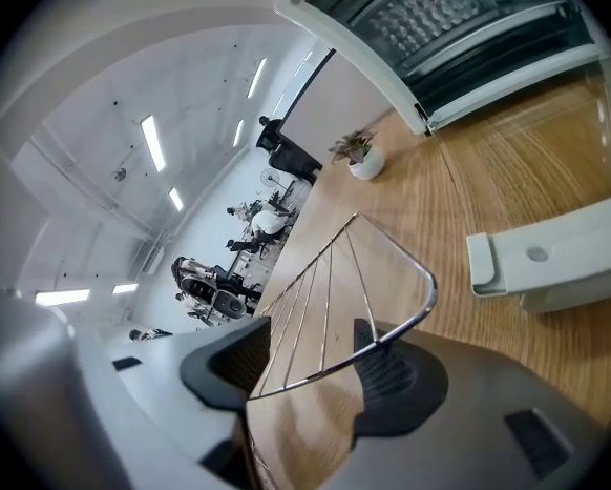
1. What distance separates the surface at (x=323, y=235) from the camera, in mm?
292mm.
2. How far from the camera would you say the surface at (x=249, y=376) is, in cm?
7cm.
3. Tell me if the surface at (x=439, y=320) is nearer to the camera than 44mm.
Nope.
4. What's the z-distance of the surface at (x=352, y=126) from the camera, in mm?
451mm.
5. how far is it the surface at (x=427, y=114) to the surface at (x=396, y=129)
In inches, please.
6in.
